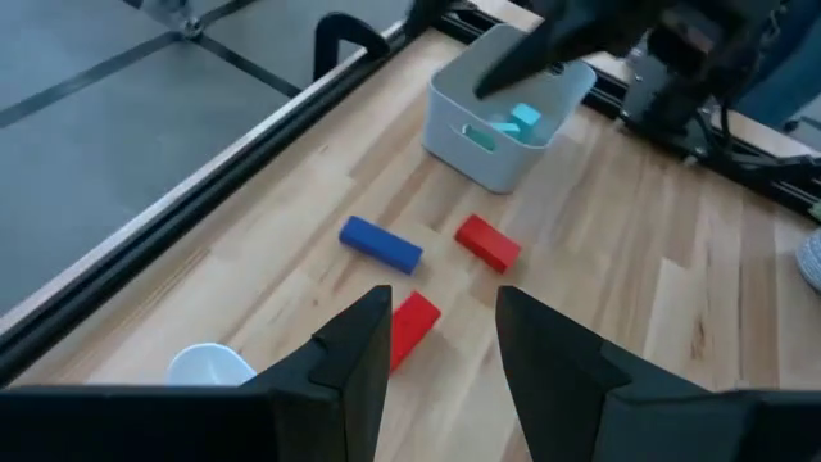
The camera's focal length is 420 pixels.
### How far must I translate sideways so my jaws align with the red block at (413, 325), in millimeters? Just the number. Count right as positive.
-11

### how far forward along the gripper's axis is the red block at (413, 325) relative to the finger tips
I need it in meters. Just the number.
0.188

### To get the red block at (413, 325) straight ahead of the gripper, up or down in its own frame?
down

